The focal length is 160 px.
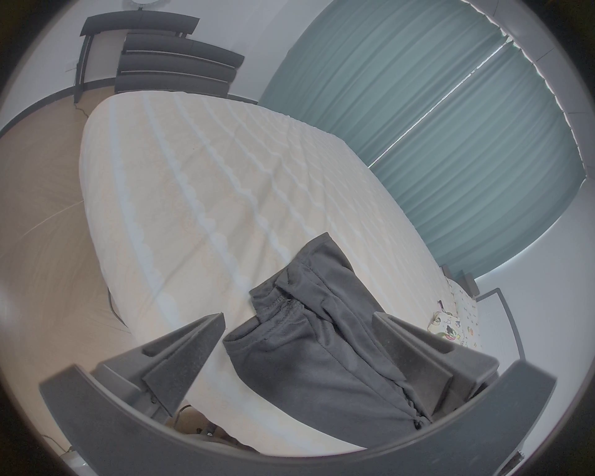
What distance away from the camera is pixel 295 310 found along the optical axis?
0.169 meters

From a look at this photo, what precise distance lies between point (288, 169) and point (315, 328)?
321 millimetres

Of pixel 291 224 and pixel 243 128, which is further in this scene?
pixel 243 128

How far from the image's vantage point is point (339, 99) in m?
1.286

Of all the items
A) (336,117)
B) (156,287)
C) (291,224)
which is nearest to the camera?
(156,287)

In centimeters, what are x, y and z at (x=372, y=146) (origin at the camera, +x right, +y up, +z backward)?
(73.5, 88.2, -133.7)

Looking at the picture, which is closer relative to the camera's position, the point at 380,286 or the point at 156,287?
the point at 156,287

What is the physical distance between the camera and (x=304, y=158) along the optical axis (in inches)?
17.63

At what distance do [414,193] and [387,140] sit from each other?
1.852ft

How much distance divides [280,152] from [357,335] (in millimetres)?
421

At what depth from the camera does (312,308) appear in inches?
7.12

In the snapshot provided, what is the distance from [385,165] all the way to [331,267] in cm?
154.2

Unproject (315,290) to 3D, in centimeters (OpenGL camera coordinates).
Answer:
(2.4, -6.6, -19.5)

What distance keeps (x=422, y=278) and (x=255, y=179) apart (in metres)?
0.761

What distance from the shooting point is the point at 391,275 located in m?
0.395

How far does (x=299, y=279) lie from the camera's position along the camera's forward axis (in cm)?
19.0

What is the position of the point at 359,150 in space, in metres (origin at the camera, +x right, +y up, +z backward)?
(0.631, 0.874, -1.416)

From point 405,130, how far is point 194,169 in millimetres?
1693

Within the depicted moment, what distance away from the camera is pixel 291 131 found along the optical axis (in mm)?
541

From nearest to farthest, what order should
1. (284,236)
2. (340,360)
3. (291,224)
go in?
(340,360)
(284,236)
(291,224)

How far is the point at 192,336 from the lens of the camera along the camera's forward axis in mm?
61

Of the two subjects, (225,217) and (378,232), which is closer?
(225,217)

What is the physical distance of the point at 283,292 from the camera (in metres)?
0.176
